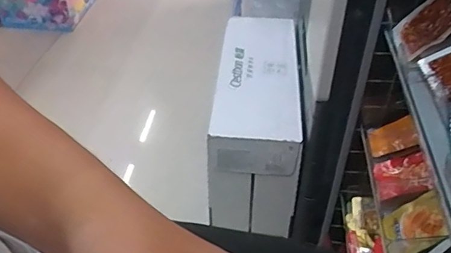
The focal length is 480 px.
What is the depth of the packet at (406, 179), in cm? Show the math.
Edge pixels: (375, 183), (430, 170)
True size ≈ 7.8 cm
Apparent size = √((430 − 375)² + (183 − 170)²) = 57 px
Distance = focal length × true size / apparent size = 480 × 7.8 / 57 = 65.7 cm
